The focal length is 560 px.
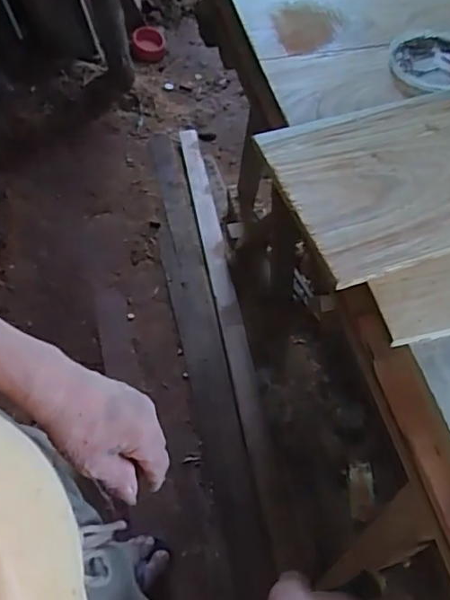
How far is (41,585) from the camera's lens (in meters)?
0.28

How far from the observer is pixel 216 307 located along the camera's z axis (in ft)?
4.89

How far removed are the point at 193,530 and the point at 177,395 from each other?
1.016 feet

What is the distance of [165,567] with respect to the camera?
1129mm

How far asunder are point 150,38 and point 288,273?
3.889 ft

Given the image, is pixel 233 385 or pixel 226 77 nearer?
pixel 233 385

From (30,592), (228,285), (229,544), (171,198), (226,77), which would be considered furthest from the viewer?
(226,77)

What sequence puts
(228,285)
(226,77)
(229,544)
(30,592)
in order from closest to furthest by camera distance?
(30,592)
(229,544)
(228,285)
(226,77)

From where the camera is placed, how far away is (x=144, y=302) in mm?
1514

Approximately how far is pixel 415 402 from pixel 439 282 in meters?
0.12

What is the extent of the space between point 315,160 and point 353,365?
2.945 ft

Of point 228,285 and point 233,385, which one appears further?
point 228,285

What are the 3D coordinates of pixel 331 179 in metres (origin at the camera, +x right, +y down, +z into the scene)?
(0.114, -0.129, 0.599)

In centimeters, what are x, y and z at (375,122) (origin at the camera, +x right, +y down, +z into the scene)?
(17.4, -20.5, 64.7)

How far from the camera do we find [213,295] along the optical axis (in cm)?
150.9

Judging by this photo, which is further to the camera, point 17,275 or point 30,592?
point 17,275

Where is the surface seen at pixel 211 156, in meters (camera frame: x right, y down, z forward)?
(-0.044, -0.467, 1.842)

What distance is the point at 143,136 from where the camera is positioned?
6.177ft

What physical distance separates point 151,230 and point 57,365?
1.23 meters

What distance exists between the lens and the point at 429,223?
1.848ft

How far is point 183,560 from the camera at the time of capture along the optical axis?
3.867 feet

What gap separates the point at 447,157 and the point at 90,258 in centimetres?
113.8

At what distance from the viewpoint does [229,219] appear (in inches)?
64.81
